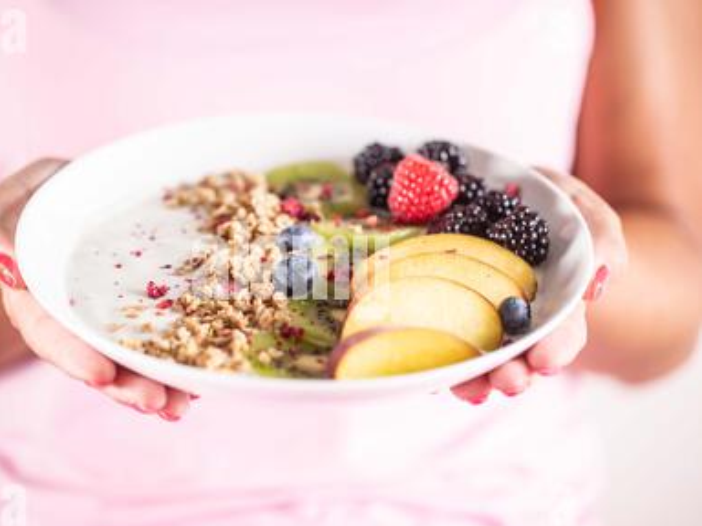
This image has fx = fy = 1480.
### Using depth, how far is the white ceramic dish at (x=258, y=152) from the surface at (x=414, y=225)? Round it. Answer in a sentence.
Measured in 3D, the distance from the white ceramic dish at (x=258, y=152) to the surface at (x=414, y=225) is 8 centimetres.

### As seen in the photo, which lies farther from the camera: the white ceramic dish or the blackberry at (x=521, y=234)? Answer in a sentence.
Looking at the white ceramic dish and the blackberry at (x=521, y=234), the one further back is the white ceramic dish.

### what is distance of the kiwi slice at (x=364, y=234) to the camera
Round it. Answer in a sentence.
The depth of the kiwi slice at (x=364, y=234) is 53 centimetres.

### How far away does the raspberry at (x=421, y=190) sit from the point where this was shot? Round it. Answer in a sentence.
The raspberry at (x=421, y=190) appears at a camera distance of 54 centimetres.

